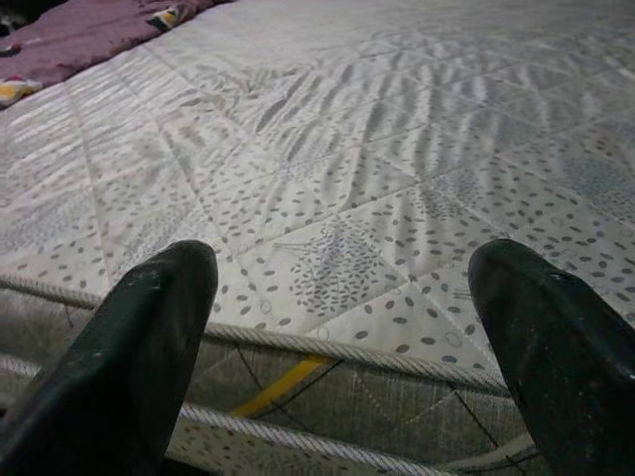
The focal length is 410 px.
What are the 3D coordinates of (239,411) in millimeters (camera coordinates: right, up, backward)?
(-56, -121, -280)

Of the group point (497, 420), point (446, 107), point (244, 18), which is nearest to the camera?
point (497, 420)

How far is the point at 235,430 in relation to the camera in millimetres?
293

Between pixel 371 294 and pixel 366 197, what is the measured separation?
120 mm

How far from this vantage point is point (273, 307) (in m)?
0.286

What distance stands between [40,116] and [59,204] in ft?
1.027

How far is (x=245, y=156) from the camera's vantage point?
1.519ft

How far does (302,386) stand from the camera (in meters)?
0.259

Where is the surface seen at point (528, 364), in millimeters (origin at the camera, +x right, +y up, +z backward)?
(40, -24, -76)

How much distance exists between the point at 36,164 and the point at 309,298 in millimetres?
427

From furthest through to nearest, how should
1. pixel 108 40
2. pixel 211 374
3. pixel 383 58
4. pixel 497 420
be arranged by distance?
pixel 108 40, pixel 383 58, pixel 211 374, pixel 497 420

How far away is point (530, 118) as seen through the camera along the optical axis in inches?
19.10

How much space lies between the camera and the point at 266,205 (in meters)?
0.382

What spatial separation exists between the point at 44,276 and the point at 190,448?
0.636 ft

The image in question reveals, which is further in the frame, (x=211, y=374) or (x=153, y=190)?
(x=153, y=190)

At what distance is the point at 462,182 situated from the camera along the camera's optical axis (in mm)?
387

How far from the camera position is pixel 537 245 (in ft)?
1.033

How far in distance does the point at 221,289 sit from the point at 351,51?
0.616 meters

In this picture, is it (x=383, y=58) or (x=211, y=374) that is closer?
(x=211, y=374)

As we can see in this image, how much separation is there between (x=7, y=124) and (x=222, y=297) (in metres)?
0.562

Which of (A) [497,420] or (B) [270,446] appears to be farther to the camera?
(B) [270,446]

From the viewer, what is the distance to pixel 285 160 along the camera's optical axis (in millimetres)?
447

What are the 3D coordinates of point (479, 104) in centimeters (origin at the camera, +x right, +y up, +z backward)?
(21.1, 17.6, -52.8)
